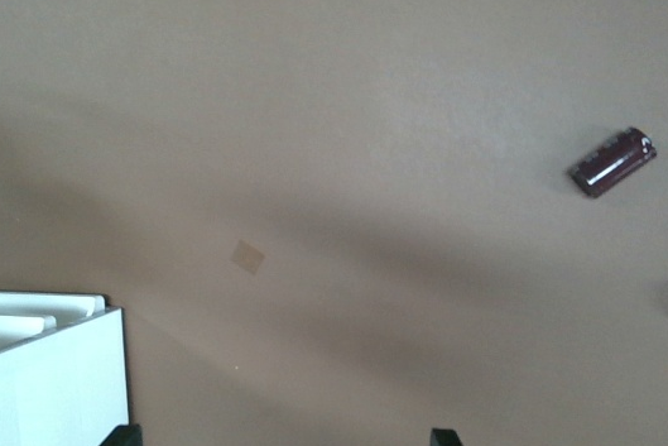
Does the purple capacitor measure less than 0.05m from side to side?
yes
